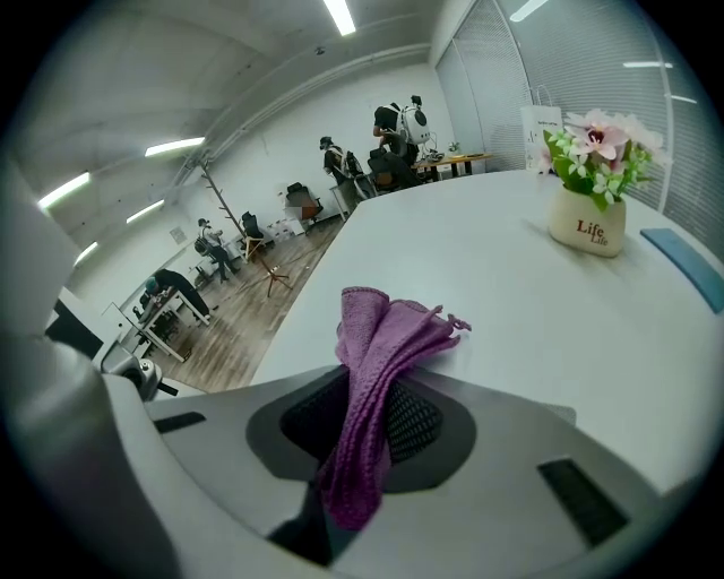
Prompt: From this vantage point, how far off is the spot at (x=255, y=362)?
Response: 137.1 cm or so.

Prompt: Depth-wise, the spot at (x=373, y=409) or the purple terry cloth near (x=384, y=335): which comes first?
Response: The spot at (x=373, y=409) is in front.

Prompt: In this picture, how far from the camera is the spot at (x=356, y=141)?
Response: Roughly 290.0 cm from the viewpoint.

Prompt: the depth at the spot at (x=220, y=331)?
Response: It's roughly 202.6 cm from the lens.

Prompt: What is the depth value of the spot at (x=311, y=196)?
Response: The camera is 365.5 cm from the spot at (x=311, y=196).

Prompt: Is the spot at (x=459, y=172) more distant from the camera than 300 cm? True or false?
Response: False

